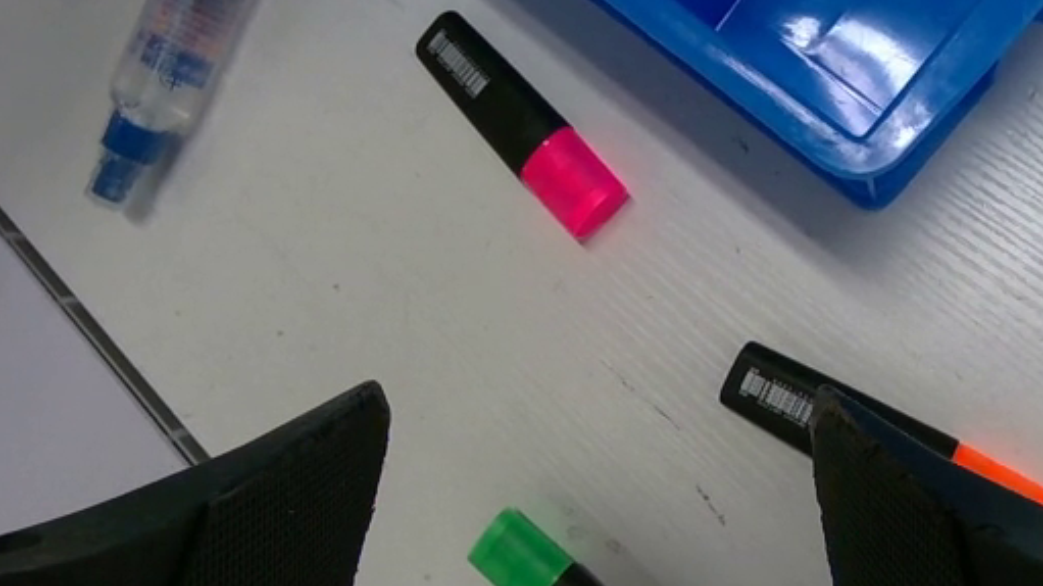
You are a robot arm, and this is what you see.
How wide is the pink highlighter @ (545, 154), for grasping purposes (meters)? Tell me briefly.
Width-wise, the pink highlighter @ (545, 154) comes in at 0.026 m.
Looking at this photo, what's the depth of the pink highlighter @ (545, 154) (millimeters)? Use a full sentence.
From where the picture was taken, the pink highlighter @ (545, 154) is about 285 mm away.
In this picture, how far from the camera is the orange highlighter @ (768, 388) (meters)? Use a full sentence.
From where the picture was taken, the orange highlighter @ (768, 388) is about 0.262 m away.
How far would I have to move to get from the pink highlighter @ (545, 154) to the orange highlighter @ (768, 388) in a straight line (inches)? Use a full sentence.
The vector from the pink highlighter @ (545, 154) to the orange highlighter @ (768, 388) has a length of 4.5 in.
